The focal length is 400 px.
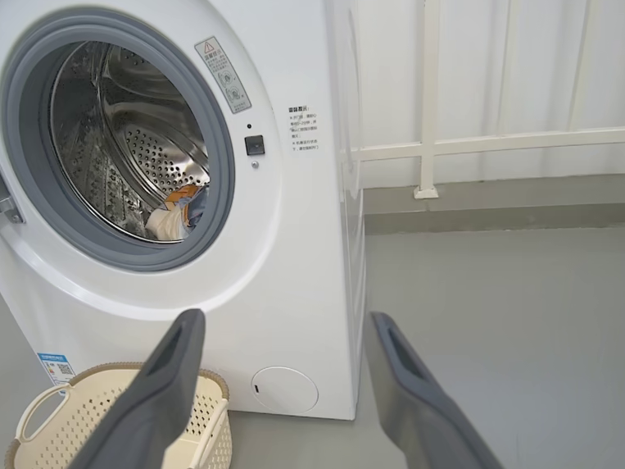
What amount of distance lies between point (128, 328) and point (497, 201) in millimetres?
1079

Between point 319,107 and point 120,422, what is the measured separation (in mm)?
403

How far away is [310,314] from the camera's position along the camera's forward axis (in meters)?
0.539

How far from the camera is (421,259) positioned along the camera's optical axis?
3.630ft

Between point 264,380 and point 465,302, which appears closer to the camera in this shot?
point 264,380

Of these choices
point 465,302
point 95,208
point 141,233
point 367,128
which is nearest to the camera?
point 95,208

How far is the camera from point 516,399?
65.8 centimetres

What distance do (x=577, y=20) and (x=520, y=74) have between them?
0.578 feet

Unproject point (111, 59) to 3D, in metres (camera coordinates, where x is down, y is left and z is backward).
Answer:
(-0.342, 0.391, -0.759)

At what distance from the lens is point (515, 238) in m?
1.160

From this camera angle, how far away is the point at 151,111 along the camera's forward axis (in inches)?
31.97

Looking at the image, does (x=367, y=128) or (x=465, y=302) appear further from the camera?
(x=367, y=128)

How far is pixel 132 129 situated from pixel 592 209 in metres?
1.210

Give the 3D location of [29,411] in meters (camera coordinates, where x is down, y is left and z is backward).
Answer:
(0.256, 0.408, -0.522)

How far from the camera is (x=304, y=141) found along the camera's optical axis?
0.443 m

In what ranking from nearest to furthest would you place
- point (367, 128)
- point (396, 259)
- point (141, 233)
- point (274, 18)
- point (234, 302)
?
1. point (274, 18)
2. point (234, 302)
3. point (141, 233)
4. point (396, 259)
5. point (367, 128)

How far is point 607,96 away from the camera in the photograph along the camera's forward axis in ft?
3.946

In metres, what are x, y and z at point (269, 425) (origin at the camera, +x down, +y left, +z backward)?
(0.320, 0.070, -0.645)

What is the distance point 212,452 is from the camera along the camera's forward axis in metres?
0.484

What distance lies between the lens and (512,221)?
119.9 cm

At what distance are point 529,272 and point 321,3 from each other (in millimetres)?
846

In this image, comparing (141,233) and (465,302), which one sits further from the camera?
(465,302)

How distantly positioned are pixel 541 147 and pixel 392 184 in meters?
0.435
